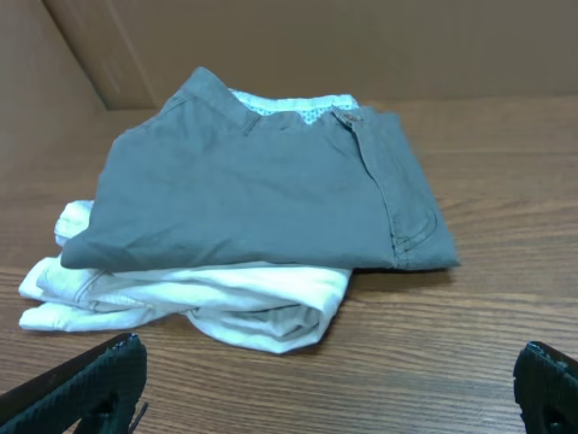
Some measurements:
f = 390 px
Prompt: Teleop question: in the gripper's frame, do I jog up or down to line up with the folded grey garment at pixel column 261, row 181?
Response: down

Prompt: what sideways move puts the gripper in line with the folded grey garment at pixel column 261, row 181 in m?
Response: left: 0.061

